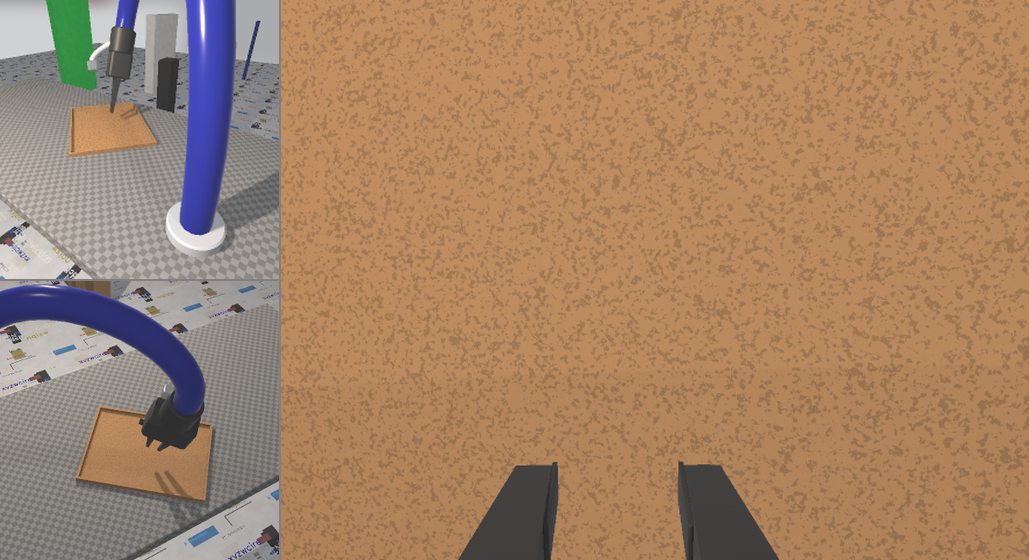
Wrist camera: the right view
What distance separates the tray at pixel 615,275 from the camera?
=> It's roughly 5.9 inches from the lens.
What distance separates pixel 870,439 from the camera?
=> It's roughly 5.6 inches from the lens.
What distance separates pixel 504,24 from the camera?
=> It's roughly 6.0 inches from the lens.
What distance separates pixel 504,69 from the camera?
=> It's roughly 6.0 inches from the lens.
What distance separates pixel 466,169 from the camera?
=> It's roughly 6.2 inches from the lens.
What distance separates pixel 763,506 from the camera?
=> It's roughly 5.8 inches from the lens.
